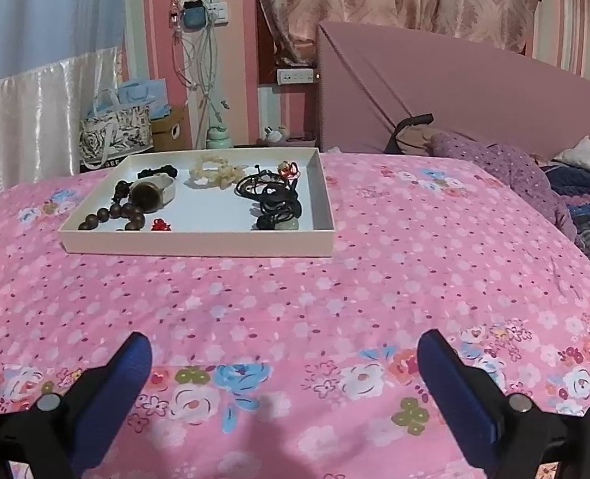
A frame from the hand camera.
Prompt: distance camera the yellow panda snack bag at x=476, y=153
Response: The camera can't see the yellow panda snack bag from here.

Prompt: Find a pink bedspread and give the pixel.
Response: x=336, y=292

